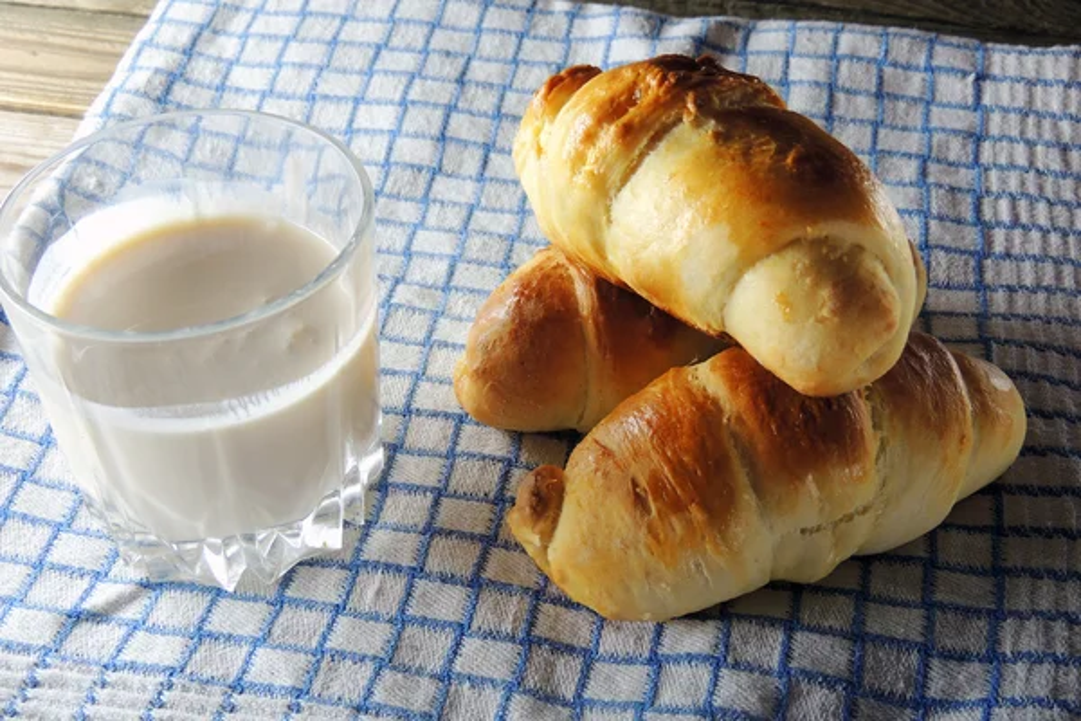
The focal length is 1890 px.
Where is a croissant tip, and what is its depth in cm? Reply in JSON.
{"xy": [537, 507], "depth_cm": 42.2}
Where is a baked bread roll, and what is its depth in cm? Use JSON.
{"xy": [761, 478], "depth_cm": 40.9}
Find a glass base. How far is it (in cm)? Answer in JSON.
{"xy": [256, 545], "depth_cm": 43.2}
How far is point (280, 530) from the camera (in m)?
0.433
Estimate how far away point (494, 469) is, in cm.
45.6
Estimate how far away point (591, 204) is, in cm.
41.6
